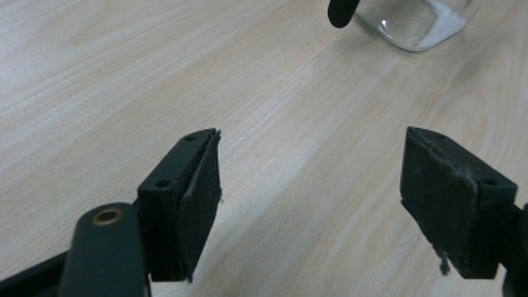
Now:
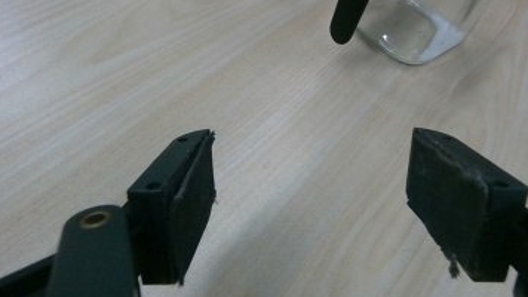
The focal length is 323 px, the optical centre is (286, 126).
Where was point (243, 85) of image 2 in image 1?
[236, 69]
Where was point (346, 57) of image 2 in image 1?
[343, 42]
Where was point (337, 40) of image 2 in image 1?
[335, 24]
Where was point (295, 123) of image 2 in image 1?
[291, 110]
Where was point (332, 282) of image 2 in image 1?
[329, 276]
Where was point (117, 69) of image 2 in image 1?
[102, 50]
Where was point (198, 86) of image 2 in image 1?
[187, 70]
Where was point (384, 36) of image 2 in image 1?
[383, 21]
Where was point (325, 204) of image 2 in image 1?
[321, 194]
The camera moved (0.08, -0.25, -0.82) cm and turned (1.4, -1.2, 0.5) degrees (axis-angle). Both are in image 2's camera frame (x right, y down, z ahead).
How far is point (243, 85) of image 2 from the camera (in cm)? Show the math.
Same point in image 1: (236, 69)
Lens distortion: small
Corrected for the turn = (236, 69) rotated by (-1.4, 1.2, -0.5) degrees = (243, 78)
Parallax in y = 78 - 85 = -7 px, too small to triangulate
Depth by eye ≈ 18.2 cm
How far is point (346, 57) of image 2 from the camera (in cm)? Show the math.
Same point in image 1: (343, 42)
Lens distortion: small
Corrected for the turn = (343, 42) rotated by (-1.4, 1.2, -0.5) degrees = (349, 50)
Parallax in y = 50 - 57 = -7 px, too small to triangulate
Depth by eye ≈ 20.6 cm
